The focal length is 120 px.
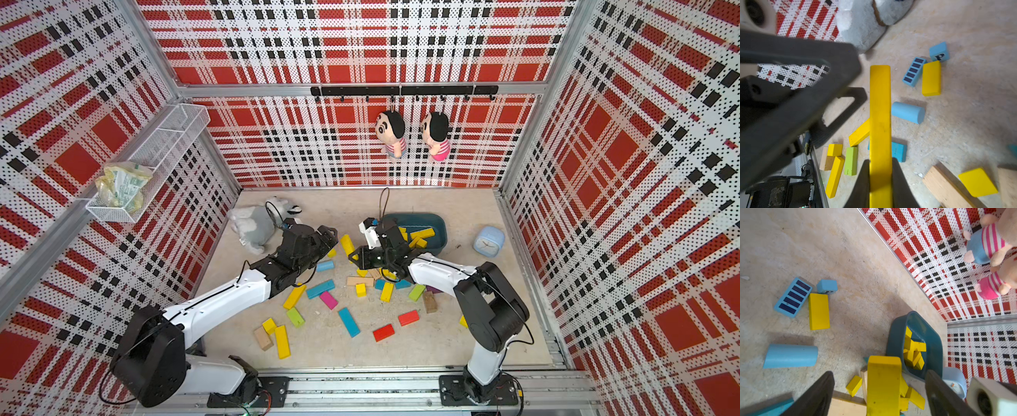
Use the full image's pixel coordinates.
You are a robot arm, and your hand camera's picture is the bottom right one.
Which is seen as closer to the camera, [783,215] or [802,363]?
[802,363]

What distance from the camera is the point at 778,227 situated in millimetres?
200

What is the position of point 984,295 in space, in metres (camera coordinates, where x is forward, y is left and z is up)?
(0.409, -0.374, 0.055)

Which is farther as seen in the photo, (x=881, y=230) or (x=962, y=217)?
(x=881, y=230)

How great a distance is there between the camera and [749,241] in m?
0.172

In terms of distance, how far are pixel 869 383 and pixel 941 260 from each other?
0.526m

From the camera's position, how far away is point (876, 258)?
36.7cm

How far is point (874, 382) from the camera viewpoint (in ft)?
0.321

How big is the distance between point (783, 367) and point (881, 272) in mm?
315

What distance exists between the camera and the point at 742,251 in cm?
16.5

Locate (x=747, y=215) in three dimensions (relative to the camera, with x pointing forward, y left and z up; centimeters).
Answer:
(17.5, 19.7, 13.6)

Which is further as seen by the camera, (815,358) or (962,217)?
(962,217)

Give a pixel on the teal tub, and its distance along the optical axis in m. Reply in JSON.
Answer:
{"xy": [895, 334], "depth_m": 0.315}

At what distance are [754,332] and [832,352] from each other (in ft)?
0.377

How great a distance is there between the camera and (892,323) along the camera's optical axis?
1.170ft

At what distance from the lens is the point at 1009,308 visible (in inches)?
22.32

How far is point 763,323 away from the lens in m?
0.169

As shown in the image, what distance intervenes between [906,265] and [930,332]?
29.1cm
